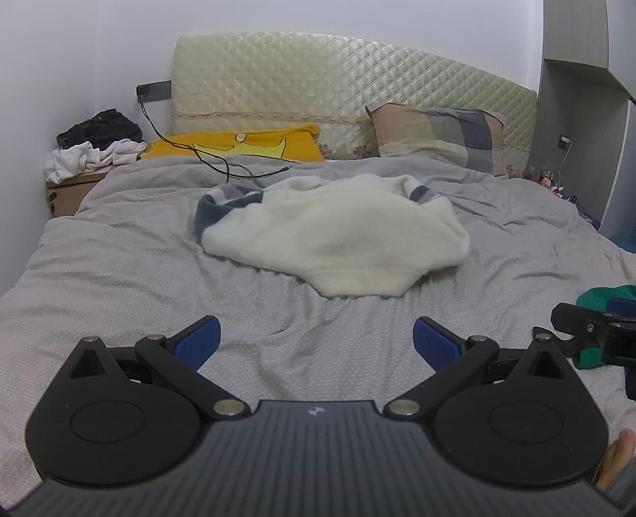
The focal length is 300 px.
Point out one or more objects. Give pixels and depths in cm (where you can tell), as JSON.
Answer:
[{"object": "yellow pillow", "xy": [242, 144], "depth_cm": 96.1}, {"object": "grey cabinet", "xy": [577, 120]}, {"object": "grey bed", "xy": [119, 277], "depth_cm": 38.2}, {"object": "plaid pillow", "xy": [437, 135], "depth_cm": 109.1}, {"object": "black cable", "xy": [225, 173]}, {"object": "white fleece sweater", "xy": [337, 234], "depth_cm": 44.0}]

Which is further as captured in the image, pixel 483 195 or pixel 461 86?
pixel 461 86

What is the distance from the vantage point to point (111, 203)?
58.5 cm

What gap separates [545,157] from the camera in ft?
4.604

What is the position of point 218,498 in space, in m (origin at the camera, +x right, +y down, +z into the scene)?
(-0.017, 0.040, 0.034)

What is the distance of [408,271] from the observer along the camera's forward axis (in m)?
0.417

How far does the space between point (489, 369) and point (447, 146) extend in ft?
3.977

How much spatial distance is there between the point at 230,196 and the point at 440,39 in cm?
127.8

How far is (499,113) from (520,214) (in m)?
0.769

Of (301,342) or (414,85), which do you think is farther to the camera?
(414,85)

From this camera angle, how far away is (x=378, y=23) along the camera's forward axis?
102.8 cm

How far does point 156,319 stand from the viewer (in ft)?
1.117

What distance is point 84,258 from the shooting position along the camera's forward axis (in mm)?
397

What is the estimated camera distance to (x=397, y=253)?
424 mm

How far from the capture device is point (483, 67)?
1171 millimetres

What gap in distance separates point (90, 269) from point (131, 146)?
2.437 ft

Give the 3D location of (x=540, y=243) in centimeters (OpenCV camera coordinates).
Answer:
(58.3, -2.4, 64.3)

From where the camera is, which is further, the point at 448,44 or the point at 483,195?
the point at 448,44
